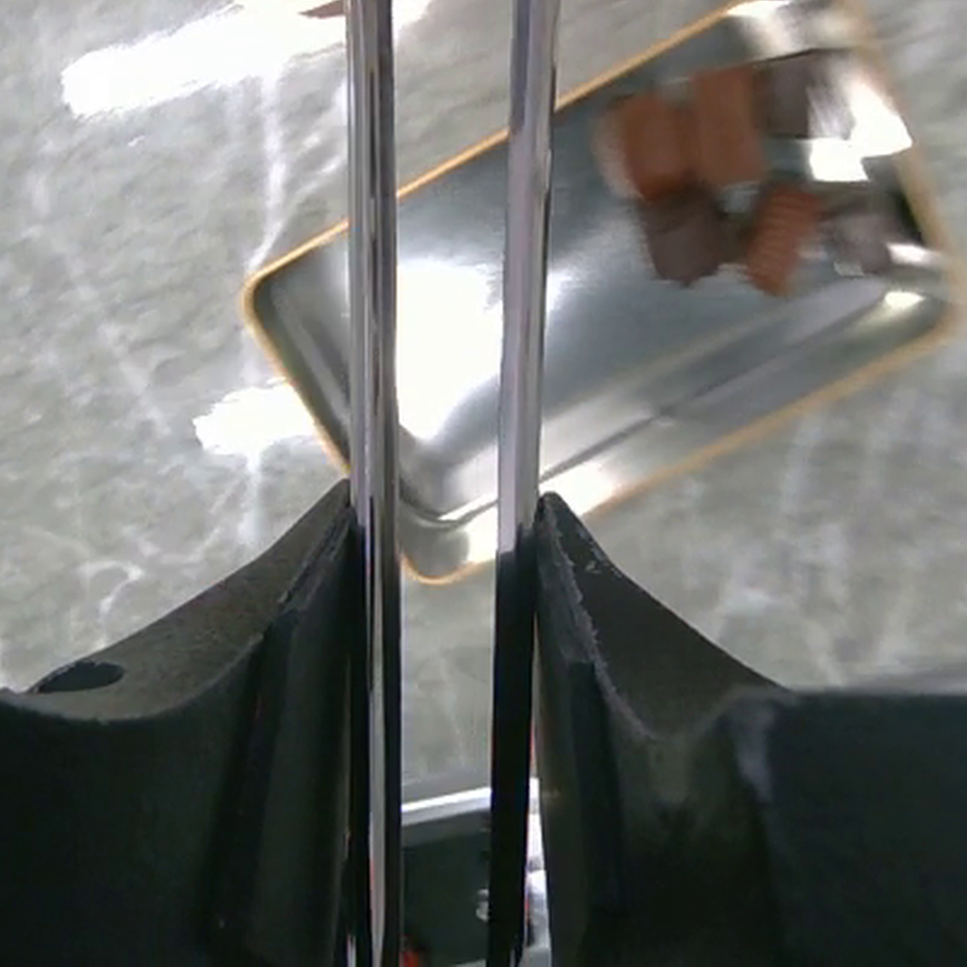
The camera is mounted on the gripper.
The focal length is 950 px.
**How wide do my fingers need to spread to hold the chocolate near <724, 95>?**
Probably around 0.8 inches.

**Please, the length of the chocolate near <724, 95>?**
Roughly 1.4 inches at its longest.

